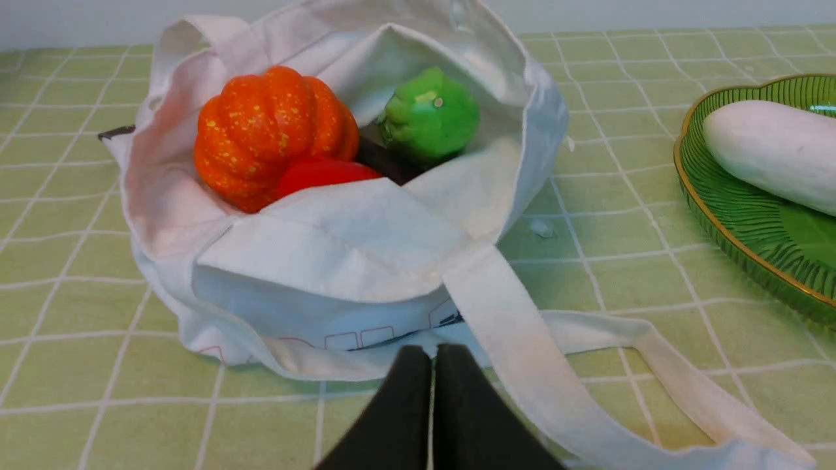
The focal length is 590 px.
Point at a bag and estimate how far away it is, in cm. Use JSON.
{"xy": [315, 282], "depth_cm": 23.2}
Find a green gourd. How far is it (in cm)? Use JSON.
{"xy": [428, 119], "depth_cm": 28.9}
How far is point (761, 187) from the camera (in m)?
0.36
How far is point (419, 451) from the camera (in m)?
0.08
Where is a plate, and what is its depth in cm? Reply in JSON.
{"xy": [773, 234], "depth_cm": 34.6}
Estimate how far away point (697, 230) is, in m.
0.35
